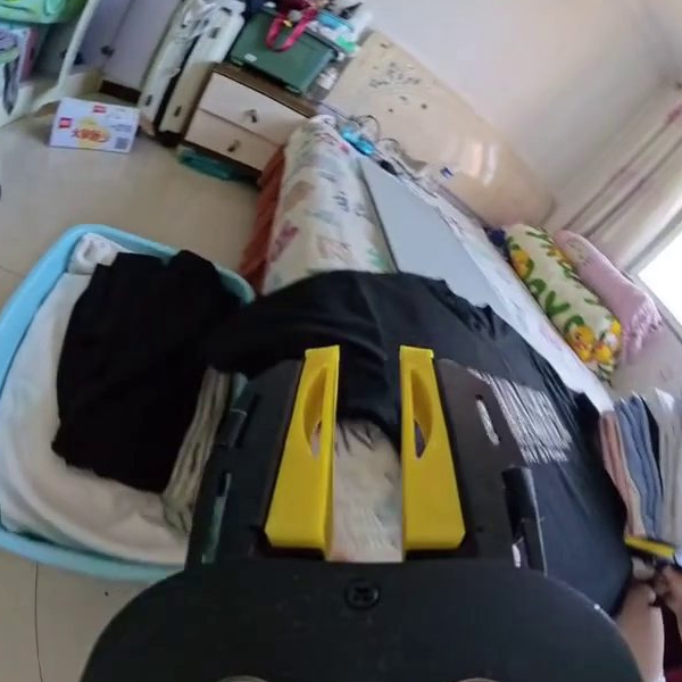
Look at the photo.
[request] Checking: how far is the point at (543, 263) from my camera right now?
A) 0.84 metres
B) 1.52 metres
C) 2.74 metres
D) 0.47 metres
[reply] B
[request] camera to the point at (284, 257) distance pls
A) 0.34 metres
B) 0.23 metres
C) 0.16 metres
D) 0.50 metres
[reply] D
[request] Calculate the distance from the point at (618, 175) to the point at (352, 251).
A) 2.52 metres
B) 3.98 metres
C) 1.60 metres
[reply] A
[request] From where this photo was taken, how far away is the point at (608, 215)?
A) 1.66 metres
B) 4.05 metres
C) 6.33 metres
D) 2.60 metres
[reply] A
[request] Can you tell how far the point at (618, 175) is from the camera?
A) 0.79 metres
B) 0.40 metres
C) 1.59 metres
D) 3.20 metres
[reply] C
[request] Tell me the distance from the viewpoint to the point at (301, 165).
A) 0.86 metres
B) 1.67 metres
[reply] A
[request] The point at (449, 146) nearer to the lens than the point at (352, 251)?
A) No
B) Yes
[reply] A
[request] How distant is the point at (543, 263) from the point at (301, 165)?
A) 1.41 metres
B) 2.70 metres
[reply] A
